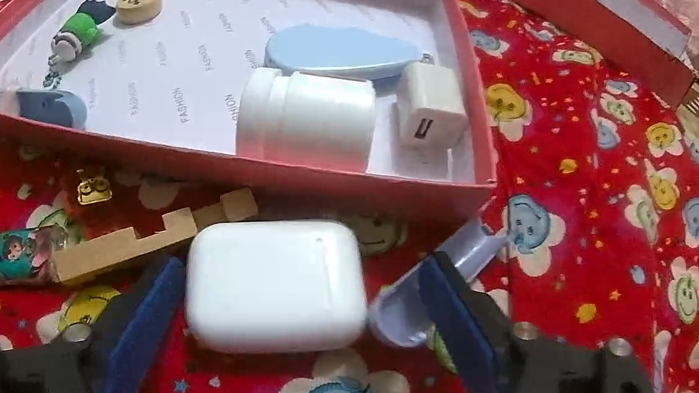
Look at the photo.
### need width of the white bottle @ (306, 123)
3.0cm

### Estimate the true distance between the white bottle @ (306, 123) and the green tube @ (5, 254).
12.5cm

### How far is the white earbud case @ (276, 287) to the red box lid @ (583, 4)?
38.0cm

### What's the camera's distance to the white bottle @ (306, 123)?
11.3cm

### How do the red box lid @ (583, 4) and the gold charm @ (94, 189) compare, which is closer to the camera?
The gold charm

